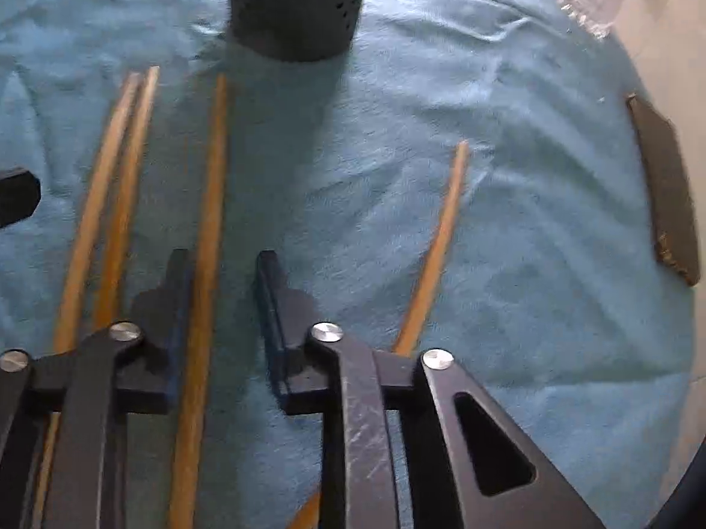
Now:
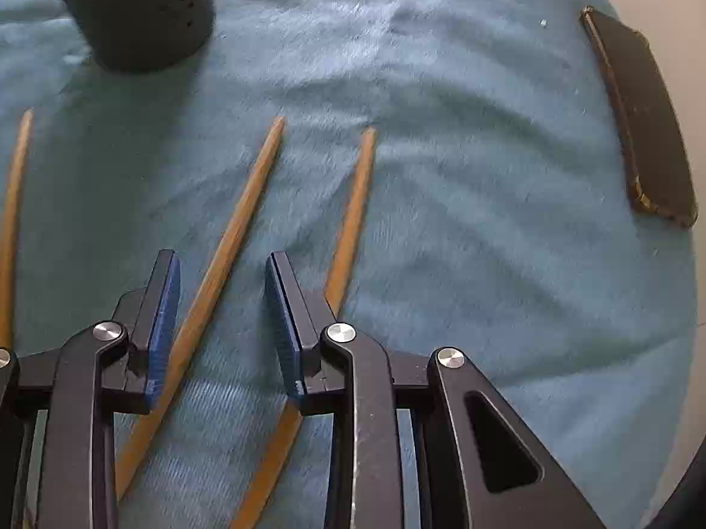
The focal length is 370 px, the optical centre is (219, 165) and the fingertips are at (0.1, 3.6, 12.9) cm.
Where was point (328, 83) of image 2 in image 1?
[458, 111]
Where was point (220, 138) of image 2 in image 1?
[373, 138]
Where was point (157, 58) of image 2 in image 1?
[319, 48]
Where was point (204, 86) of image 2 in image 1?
[352, 87]
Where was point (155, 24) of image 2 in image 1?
[326, 18]
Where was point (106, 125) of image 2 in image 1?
[246, 101]
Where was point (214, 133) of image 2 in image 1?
[367, 132]
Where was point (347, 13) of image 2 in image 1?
[463, 56]
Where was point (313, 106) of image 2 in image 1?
[447, 127]
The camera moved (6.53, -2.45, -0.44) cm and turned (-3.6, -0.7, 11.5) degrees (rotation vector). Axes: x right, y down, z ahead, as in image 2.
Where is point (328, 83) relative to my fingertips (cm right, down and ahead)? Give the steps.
Match in image 1: (458, 111)
Lens distortion: too large to triangulate
Estimated depth ≈ 16.1 cm
Right of the camera ≈ 5.0 cm
Down from the camera ≈ -3.7 cm
From the fingertips = (right, down, depth) − fingertips = (5.0, -3.7, 16.1) − (0.1, 3.6, 12.9) = (4.9, -7.3, 3.2) cm
Between the fingers? no
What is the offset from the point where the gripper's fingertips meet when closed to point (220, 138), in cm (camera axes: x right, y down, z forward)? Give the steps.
Match in image 1: (373, 138)
Lens distortion: small
Without the rotation = (373, 138) rotated by (3.6, 0.7, -11.5) degrees = (369, 83)
Disparity in x = 369 − 220 = 149 px
Pixels from centre = 369 − 219 = 150 px
Depth = (focal length × move right − pixels from centre × move ahead) / disparity = (370 × 6.53 − 150 × (-0.44)) / 149 = (2416.1 − (-66)) / 149 = 2482.1 / 149 = 16.7 cm
Right of the camera = (x − centre x) × depth / focal length = (220 − 219) × 16.7 / 370 = 0.0 cm
Down from the camera = (y − centre y) × depth / focal length = (138 − 165) × 16.7 / 370 = -1.2 cm
From the fingertips = (right, down, depth) − fingertips = (0.0, -1.2, 16.7) − (0.1, 3.6, 12.9) = (-0.1, -4.8, 3.8) cm
Between the fingers? no
